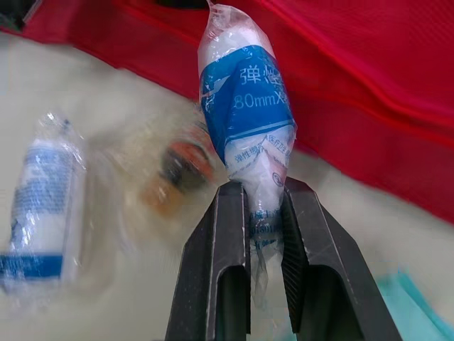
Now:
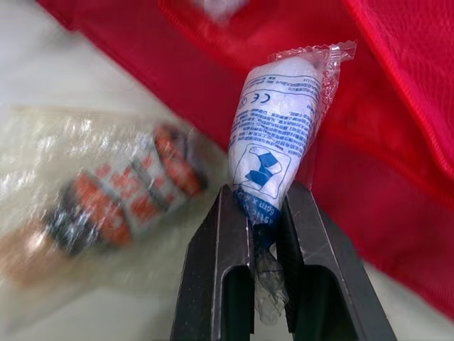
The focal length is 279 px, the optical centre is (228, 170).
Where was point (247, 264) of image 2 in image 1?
on the gripper
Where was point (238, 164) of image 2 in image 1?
moved
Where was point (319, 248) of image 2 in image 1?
on the gripper
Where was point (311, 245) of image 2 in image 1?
on the gripper
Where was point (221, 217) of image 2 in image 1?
on the gripper
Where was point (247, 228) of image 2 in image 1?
on the gripper
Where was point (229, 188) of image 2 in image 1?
on the gripper
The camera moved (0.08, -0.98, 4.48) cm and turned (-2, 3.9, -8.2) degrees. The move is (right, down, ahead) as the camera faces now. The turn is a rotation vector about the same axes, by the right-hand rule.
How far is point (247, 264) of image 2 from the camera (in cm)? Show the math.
In image 1: it moves with the camera, so can't triangulate
Depth by eye ≈ 5.8 cm
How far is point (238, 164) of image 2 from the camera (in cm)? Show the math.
In image 1: it moved, so can't triangulate
Depth by eye ≈ 7.9 cm
